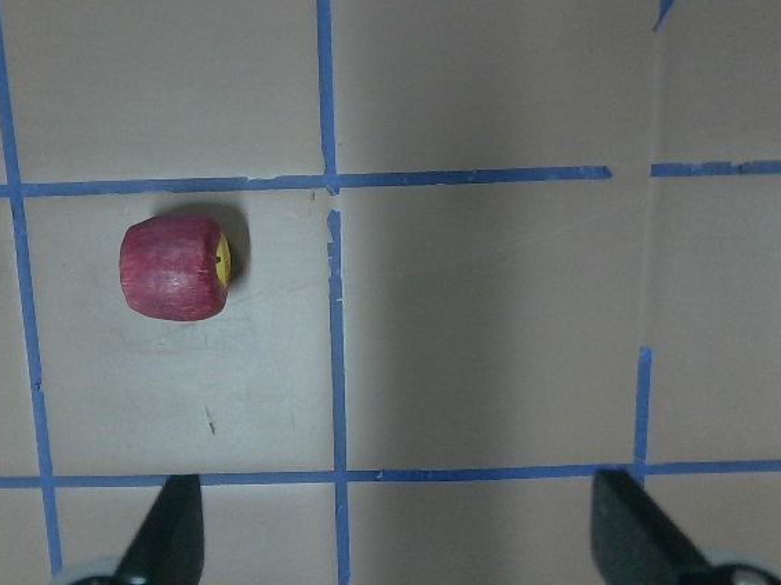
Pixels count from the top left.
[INFO] lateral move to align with the red apple seen at (180,266): 12.2 centimeters left
[INFO] axial distance tip to the red apple seen at (180,266): 26.6 centimeters
[INFO] Up or down in image to aim the jaws at the red apple seen at (180,266): Up
